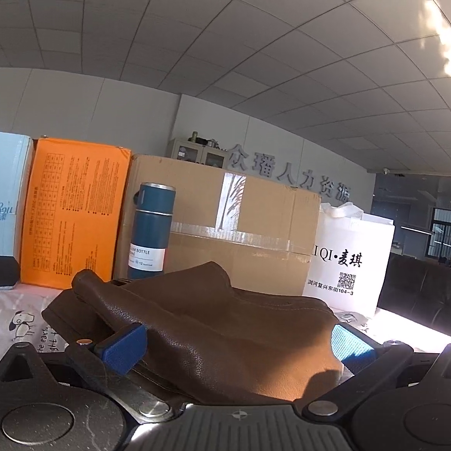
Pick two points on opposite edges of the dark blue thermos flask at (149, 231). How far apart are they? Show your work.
True size ≈ 6.4 cm
Opposite edges: (132, 229), (169, 235)
Size in pixels = sqrt((169 - 132)^2 + (235 - 229)^2) = 37 px
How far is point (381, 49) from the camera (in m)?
1.756
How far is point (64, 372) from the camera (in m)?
0.076
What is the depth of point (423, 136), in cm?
310.6
